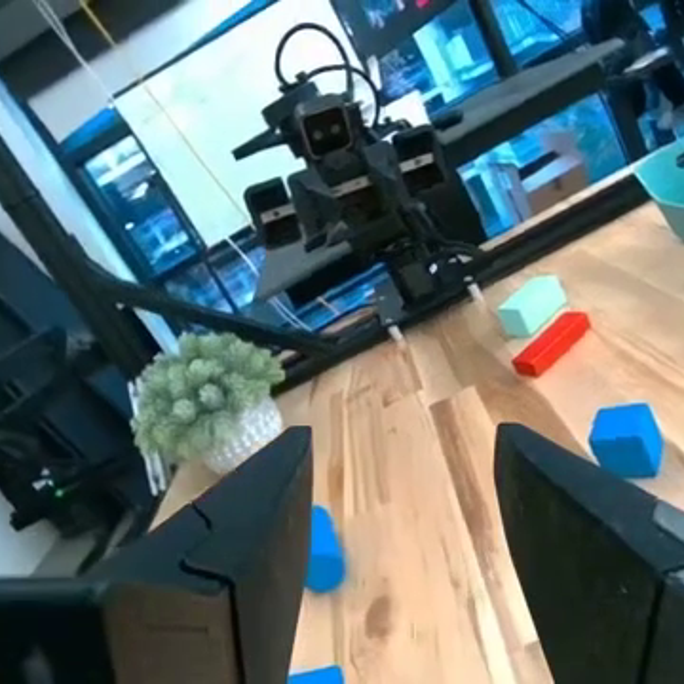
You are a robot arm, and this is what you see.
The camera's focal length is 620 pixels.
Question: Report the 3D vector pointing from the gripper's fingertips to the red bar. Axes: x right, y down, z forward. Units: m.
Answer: 0.156, -0.021, 0.403

